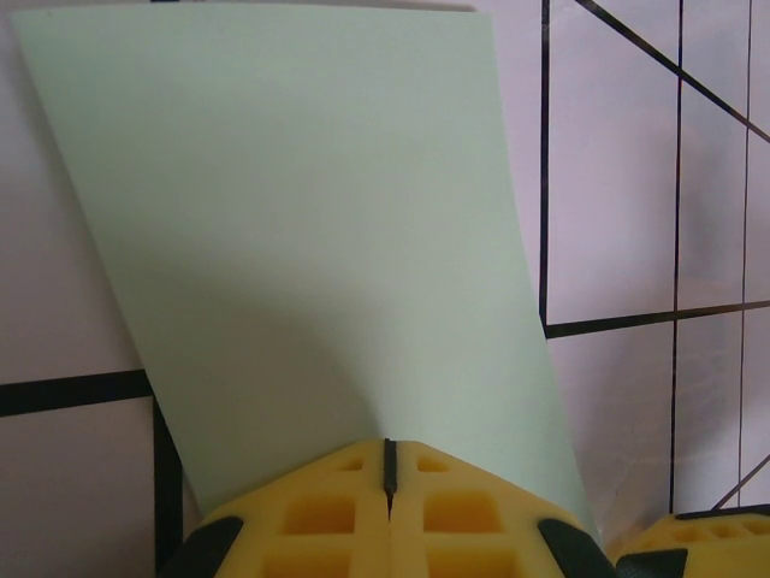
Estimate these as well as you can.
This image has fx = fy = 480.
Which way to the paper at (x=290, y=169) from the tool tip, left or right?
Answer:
To grasp the paper at (x=290, y=169), the jaws have to slide left.
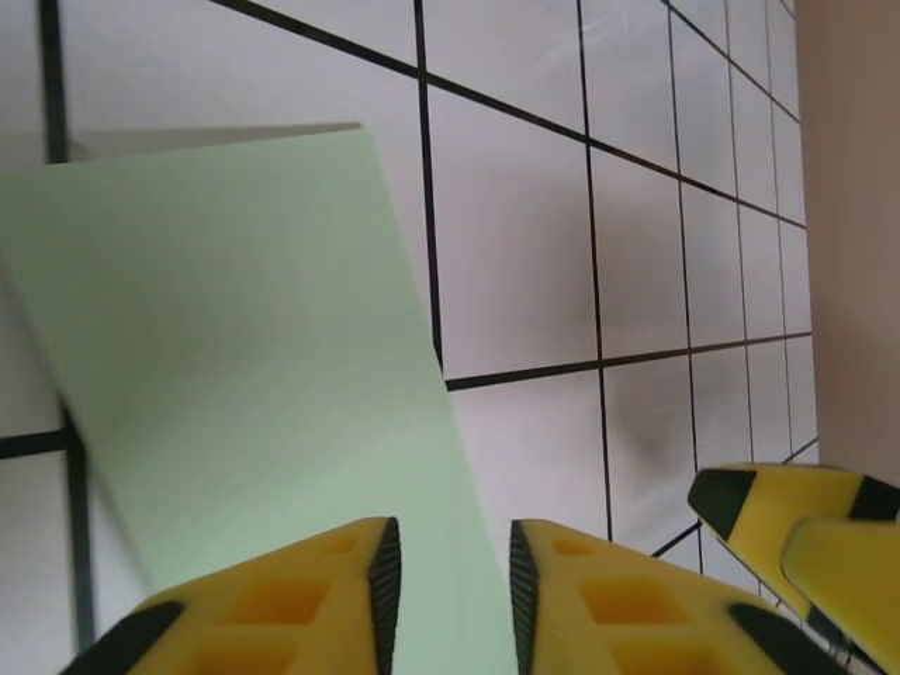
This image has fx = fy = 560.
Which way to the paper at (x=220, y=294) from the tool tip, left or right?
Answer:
To grasp the paper at (x=220, y=294), the jaws have to slide left.
